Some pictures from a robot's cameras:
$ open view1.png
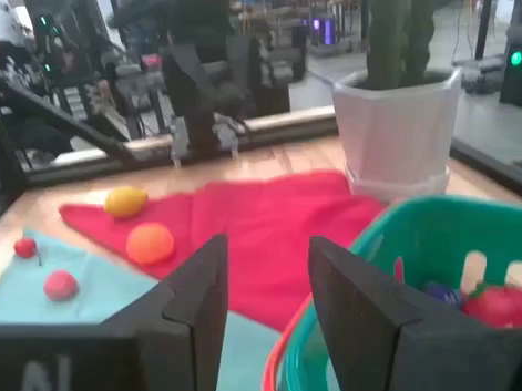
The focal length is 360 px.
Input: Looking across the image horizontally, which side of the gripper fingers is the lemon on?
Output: left
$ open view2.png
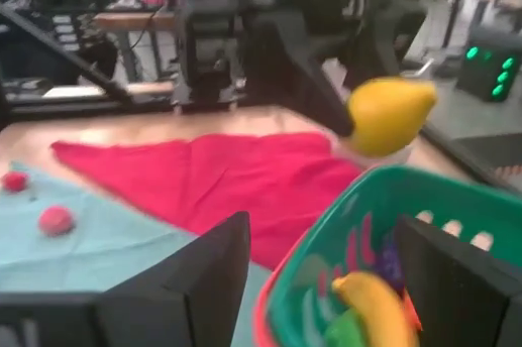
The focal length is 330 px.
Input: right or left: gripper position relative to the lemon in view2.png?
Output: left
